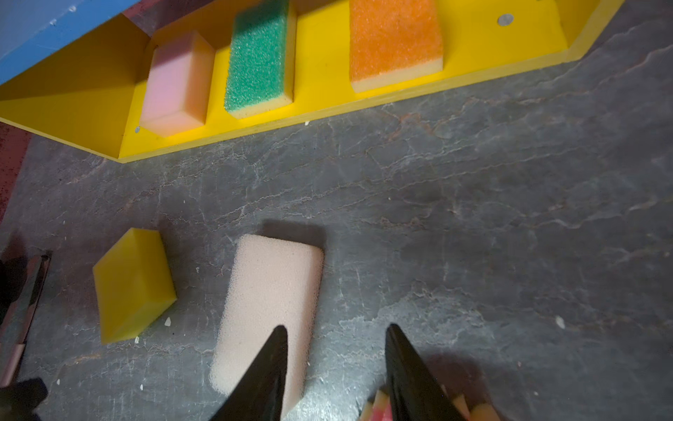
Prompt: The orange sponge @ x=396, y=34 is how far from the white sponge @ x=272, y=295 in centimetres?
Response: Somewhere around 21.0cm.

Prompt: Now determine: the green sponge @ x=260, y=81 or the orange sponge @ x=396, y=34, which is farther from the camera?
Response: The green sponge is the more distant one.

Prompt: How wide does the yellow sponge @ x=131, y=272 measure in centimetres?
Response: Something like 8.3cm.

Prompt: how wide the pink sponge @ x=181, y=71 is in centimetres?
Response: roughly 7.6cm

